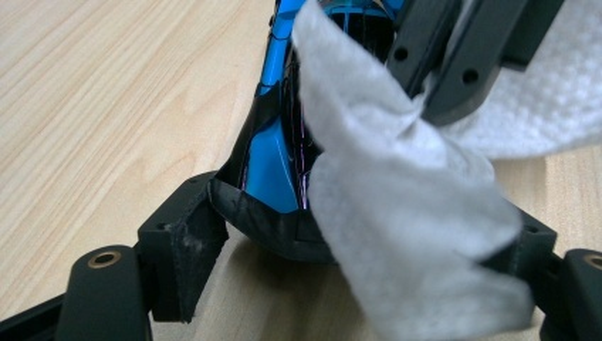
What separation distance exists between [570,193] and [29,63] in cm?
26.9

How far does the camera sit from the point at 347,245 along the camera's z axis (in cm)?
6.5

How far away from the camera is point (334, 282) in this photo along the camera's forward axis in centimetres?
10.2

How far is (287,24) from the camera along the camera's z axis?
0.362 ft

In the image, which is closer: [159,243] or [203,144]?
[159,243]

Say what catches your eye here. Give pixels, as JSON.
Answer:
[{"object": "crumpled white wipe", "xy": [398, 213]}]

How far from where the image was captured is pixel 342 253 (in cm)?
6.5

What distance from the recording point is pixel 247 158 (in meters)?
0.085

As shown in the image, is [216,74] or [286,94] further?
[216,74]

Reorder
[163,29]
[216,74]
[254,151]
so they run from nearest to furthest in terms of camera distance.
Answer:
[254,151] < [216,74] < [163,29]

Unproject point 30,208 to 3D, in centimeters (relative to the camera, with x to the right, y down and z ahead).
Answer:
(-11.4, 1.6, 12.8)

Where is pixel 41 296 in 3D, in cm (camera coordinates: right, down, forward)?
(-9.3, 4.5, 11.0)

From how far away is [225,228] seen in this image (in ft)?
0.339

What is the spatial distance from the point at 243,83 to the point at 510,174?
0.120 meters

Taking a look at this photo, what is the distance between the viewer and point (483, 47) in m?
0.061

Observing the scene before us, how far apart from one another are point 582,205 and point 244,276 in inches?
4.66

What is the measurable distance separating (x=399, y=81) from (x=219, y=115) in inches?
3.67

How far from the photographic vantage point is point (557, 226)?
0.102 meters
